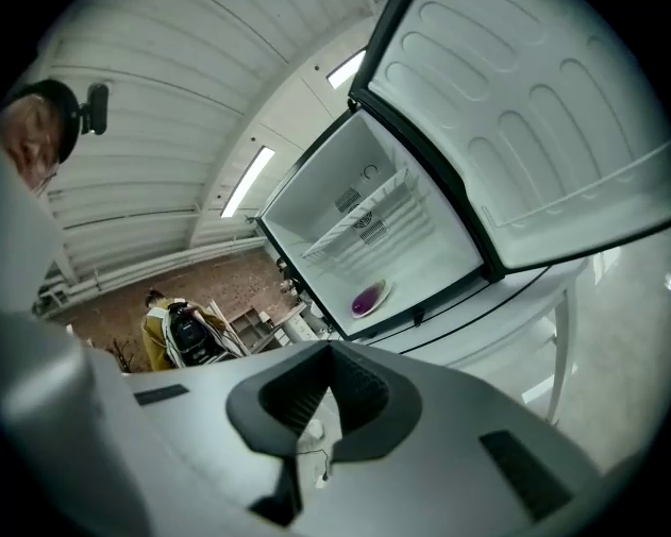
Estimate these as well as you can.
<question>For this image, determine the depth of the spot at pixel (x=256, y=350).
A. 1.04 meters
B. 2.25 meters</question>
<answer>B. 2.25 meters</answer>
<question>depth from camera for the spot at pixel (x=261, y=251)
A. 1.77 meters
B. 3.74 meters
C. 7.88 meters
D. 16.63 meters</question>
<answer>B. 3.74 meters</answer>
<question>Taking 0.92 meters as the threshold, is the spot at pixel (x=353, y=203) beyond it from the camera?
A. No
B. Yes</question>
<answer>A. No</answer>
<question>dist the spot at pixel (x=302, y=117) to the spot at pixel (x=240, y=128)?
A. 0.93 meters
B. 6.16 meters
C. 1.75 meters
D. 3.28 meters</question>
<answer>A. 0.93 meters</answer>
<question>depth of the spot at pixel (x=216, y=242)
A. 1.97 meters
B. 1.00 meters
C. 2.76 meters
D. 1.40 meters</question>
<answer>C. 2.76 meters</answer>
